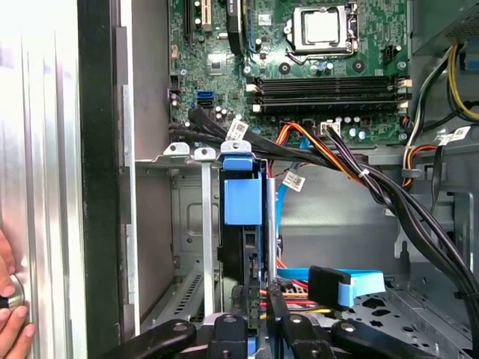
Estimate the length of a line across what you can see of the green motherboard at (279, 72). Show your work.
Actual size ≈ 24.3 cm
Edges: (171, 72), (408, 72)
Apparent size = 408 - 171 = 237 px
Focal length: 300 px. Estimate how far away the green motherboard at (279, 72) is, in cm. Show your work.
Distance = focal length × actual size / apparent size = 300 × 24.3 / 237 = 30.8 cm
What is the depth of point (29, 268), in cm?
34.0
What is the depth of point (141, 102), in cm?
23.1
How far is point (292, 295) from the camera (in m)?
0.169
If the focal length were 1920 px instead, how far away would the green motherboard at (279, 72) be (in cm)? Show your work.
Distance = focal length × actual size / apparent size = 1920 × 24.3 / 237 = 196.9 cm
